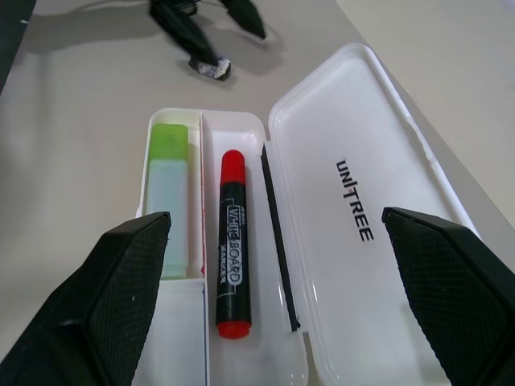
Rotating the image by a half turn, which half holds the lid, right or left?
Right.
If you push the lid toward the centre of the photo, on which side of it are you, right or left?
Left.
Cropping in from just one edge, from which edge, bottom or top, would the red marker located at (233, 297) survive longer than the lime-green marker located at (166, 188)?
Top.
From the middle of the image, which direction, right or left, should a sideways sweep go so that it reaches the border having never met the lime-green marker located at (166, 188)?
Right.
